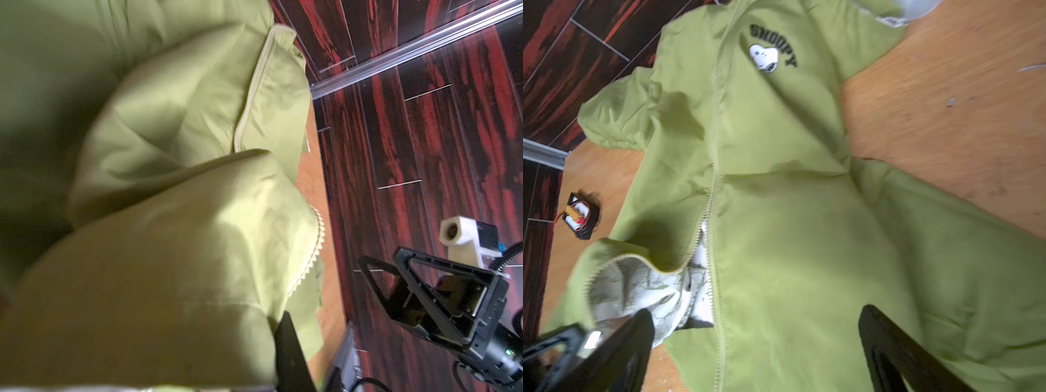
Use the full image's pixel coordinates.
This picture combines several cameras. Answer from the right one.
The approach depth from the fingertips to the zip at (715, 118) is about 23.0cm.
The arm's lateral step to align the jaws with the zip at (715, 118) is 4.6cm left.
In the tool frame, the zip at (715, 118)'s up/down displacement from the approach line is 4.2cm up.
